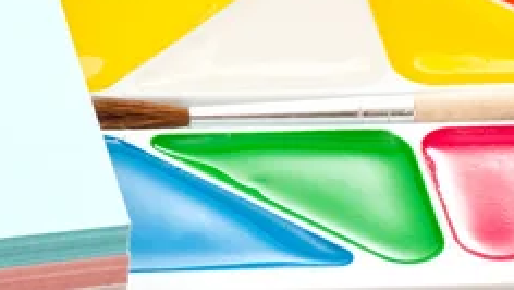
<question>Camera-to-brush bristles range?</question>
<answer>35.0 cm.</answer>
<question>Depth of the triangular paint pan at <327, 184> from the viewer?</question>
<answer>34.6 cm.</answer>
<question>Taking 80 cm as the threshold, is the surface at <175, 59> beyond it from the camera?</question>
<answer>No.</answer>
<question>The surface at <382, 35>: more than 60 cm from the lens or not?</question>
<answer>No.</answer>
